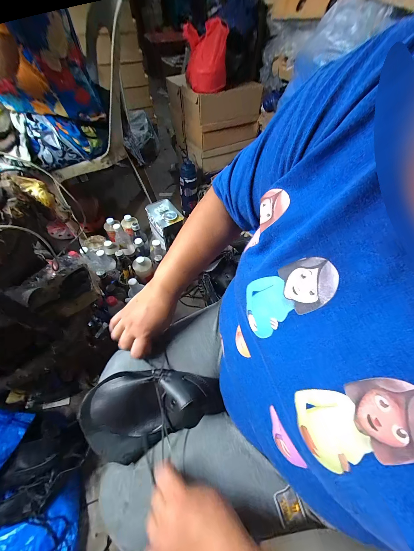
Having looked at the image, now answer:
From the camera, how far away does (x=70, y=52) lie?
65.7 centimetres

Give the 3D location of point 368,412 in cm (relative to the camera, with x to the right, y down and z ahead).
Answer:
(10.3, 8.8, 13.2)

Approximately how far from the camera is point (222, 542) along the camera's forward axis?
193 mm

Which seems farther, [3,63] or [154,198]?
[154,198]

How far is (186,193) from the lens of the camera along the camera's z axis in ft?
3.394

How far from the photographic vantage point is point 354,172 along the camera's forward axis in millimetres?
153

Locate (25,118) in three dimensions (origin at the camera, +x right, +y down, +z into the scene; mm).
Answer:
(-544, -471, 621)

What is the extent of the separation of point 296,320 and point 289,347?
2.4 centimetres

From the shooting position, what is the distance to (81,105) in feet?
2.069

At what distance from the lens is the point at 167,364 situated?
34.4 cm

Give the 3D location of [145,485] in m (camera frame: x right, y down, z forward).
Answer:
(-0.081, 0.275, 0.272)

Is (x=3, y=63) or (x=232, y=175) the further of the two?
(x=3, y=63)

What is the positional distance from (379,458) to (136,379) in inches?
11.68

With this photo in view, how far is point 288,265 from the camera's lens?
181mm

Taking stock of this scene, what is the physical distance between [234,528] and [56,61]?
1.005 m

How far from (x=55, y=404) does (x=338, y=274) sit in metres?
0.882

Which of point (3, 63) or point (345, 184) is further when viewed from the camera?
point (3, 63)

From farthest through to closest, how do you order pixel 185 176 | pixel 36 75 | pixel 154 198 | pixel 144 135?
pixel 144 135
pixel 154 198
pixel 185 176
pixel 36 75

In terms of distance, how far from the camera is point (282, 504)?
257 millimetres

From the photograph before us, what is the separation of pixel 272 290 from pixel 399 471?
5.13 inches

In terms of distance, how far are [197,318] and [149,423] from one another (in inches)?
7.07

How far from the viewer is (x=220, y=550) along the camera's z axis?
18.9 centimetres

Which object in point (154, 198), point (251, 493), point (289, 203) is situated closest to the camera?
point (289, 203)
